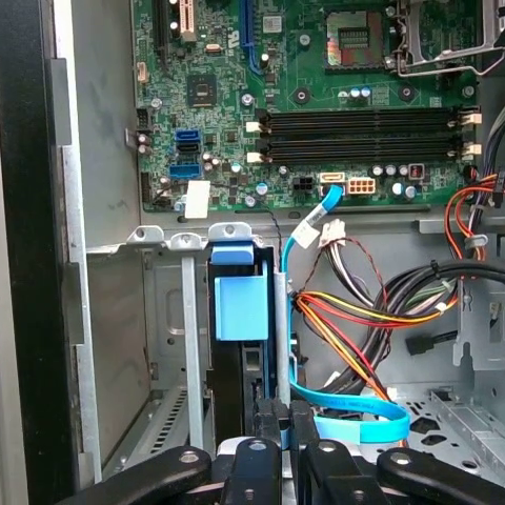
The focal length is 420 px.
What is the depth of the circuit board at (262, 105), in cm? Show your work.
True span ≈ 24.1 cm
Edge pixels: (137, 105), (473, 105)
Span in pixels = 473 - 137 = 336 px
Depth = focal length * true span / span in pixels = 420 * 24.1 / 336 = 30.1 cm
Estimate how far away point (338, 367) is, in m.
0.327
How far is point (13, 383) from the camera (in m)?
0.339
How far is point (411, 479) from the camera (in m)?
0.098
